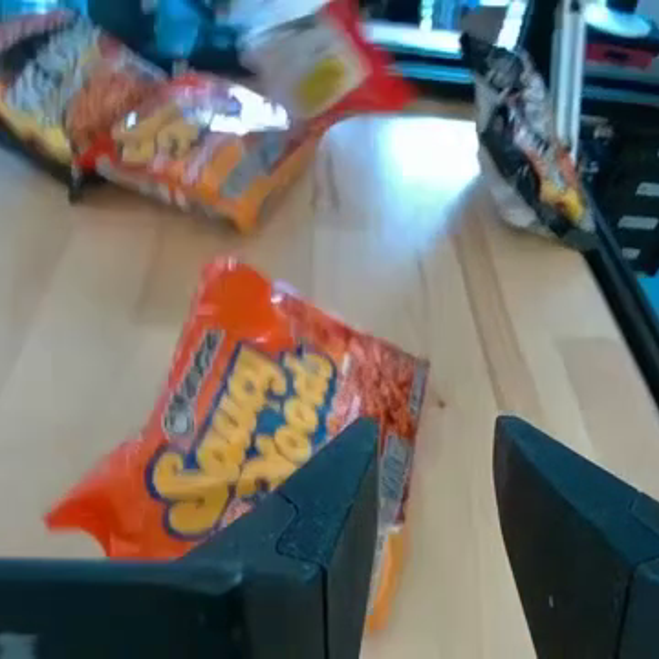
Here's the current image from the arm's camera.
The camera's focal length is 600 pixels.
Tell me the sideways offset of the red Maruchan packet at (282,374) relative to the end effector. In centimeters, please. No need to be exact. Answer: 5 centimeters left.
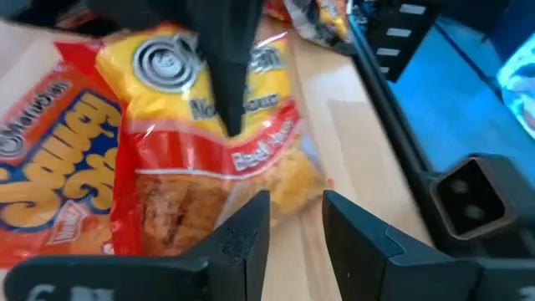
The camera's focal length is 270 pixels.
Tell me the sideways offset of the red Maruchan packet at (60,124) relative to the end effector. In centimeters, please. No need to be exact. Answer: 11 centimeters left.
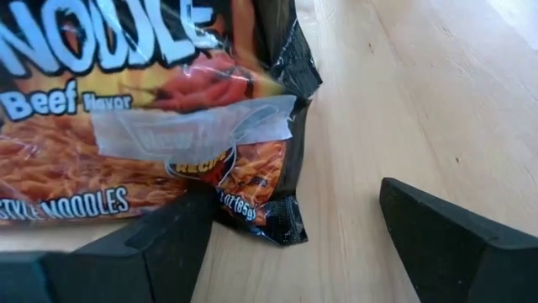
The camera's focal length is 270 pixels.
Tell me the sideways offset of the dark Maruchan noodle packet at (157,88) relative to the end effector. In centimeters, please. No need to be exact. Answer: 4 centimeters left.
